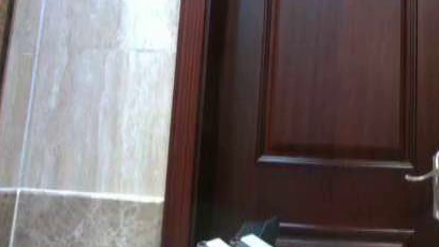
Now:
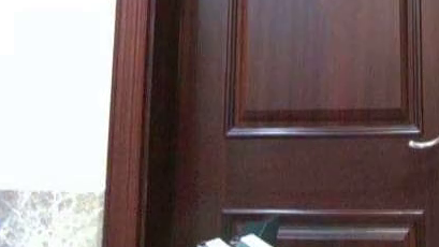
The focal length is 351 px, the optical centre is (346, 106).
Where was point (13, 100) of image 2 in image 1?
[87, 124]
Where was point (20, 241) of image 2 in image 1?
[92, 239]
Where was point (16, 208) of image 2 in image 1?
[89, 213]
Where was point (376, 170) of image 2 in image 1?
[378, 196]
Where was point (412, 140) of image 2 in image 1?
[407, 174]
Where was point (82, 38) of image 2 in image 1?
[145, 77]
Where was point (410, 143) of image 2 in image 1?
[405, 176]
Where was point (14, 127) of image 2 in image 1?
[87, 146]
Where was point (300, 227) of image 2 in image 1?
[315, 239]
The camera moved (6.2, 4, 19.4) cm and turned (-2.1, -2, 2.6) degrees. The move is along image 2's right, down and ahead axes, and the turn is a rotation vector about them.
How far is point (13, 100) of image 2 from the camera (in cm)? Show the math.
In image 1: (87, 124)
Lens distortion: small
With the camera's turn undone = (87, 124) rotated by (2.1, 2, -2.6) degrees = (107, 122)
Shift in x = 107 − 13 = 94 px
Pixels from centre = 107 − 346 = -239 px
Depth = (focal length × move right − pixels from centre × move ahead) ÷ shift = (351 × 6.2 − (-239) × 19.4) ÷ 94 = (2176.2 − (-4636.6)) ÷ 94 = 6812.8 ÷ 94 = 72.5 cm
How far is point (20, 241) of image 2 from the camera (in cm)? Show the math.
In image 1: (92, 239)
Lens distortion: small, but non-square pixels can throw off triangulation
Depth by eye ≈ 67.7 cm
